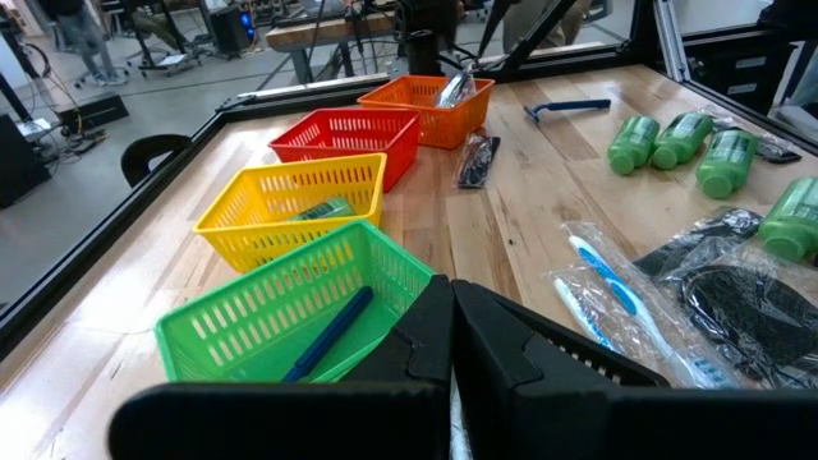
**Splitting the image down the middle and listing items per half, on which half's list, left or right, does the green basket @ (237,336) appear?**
left

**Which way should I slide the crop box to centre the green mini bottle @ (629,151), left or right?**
right

